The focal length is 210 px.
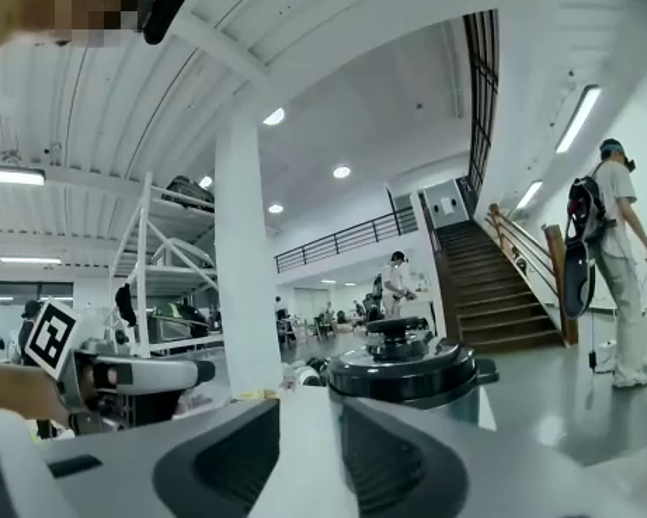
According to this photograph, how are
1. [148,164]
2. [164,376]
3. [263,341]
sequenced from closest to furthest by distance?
1. [164,376]
2. [263,341]
3. [148,164]

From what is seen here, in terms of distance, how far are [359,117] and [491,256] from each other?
14.882 feet

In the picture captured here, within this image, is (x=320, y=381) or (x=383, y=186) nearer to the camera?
(x=320, y=381)

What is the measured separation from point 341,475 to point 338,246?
23.854ft

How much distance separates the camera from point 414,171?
6870 mm

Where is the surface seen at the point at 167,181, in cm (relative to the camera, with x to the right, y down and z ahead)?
(-184.4, -100.1, 216.3)

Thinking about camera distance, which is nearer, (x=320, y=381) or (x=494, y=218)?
(x=320, y=381)

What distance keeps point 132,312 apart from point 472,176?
6.567m

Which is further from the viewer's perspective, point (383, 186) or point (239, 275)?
point (383, 186)

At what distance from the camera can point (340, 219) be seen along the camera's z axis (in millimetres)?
7659

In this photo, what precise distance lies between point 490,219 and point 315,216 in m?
5.741

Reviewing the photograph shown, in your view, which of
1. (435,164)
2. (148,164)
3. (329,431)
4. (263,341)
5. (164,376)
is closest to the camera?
(164,376)

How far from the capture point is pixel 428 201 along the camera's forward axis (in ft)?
22.532

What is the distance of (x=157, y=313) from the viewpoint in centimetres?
92.7

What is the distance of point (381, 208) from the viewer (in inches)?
278.11

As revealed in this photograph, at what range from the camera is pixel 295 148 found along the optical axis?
5880mm

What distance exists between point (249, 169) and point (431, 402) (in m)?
1.616

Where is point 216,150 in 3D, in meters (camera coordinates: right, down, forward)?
(-0.782, -0.842, 1.438)

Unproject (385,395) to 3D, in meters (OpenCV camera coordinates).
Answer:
(0.076, 0.157, 0.212)

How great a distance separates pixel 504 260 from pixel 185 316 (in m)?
4.604

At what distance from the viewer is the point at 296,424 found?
0.492 meters

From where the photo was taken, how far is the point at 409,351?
272mm

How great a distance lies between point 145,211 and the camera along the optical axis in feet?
3.087
